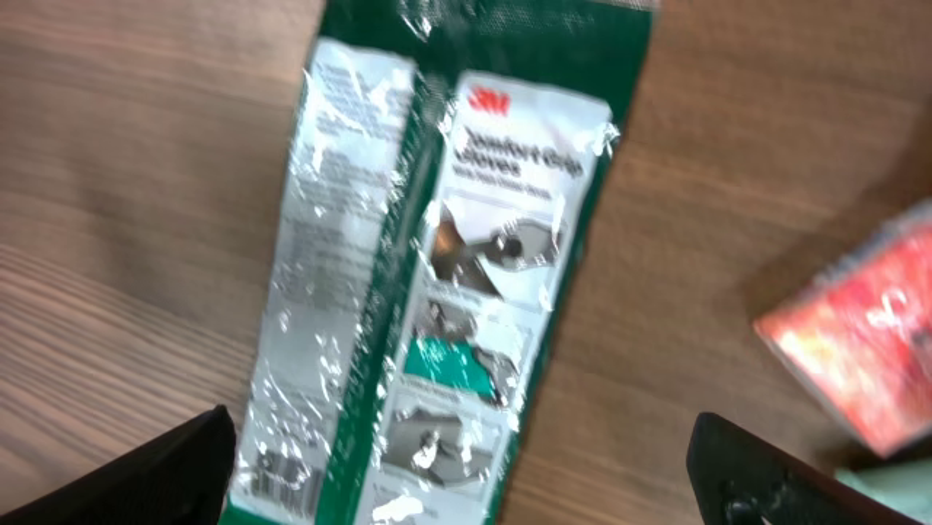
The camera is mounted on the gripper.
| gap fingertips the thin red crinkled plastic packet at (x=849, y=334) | 15 cm. |
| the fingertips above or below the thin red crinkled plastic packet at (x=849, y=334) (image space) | Below. |
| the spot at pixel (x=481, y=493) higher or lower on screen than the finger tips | Lower. |
